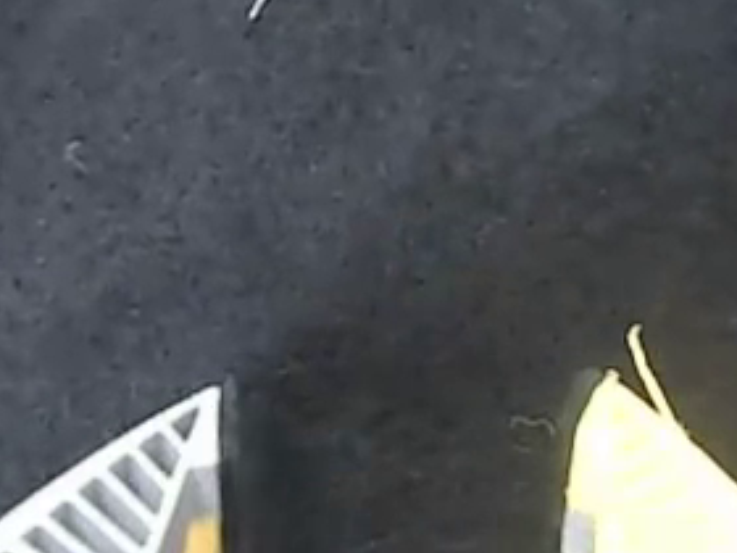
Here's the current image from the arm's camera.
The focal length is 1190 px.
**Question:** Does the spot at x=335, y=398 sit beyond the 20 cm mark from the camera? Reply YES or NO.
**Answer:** NO.

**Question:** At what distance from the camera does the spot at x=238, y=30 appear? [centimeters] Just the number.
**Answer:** 12.4

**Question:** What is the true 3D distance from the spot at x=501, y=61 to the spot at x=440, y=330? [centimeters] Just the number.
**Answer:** 2.9

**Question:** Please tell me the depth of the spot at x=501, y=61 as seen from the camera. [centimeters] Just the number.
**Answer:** 12.5

